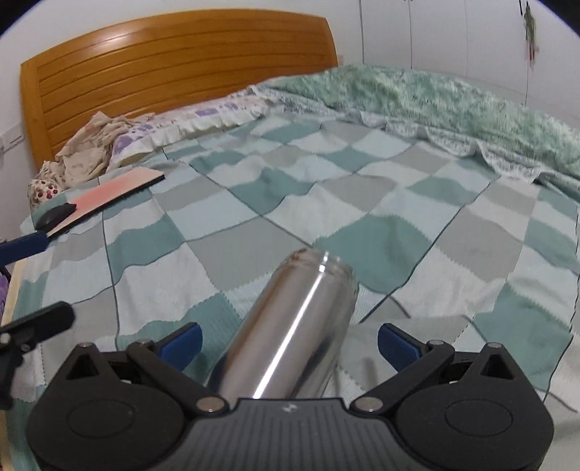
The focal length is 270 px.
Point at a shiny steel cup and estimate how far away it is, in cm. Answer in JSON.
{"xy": [282, 352], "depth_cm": 13.2}
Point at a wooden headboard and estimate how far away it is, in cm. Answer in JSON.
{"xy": [162, 62], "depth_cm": 85.5}
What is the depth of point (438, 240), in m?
0.267
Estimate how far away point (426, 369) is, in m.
0.070
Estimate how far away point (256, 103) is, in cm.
82.7
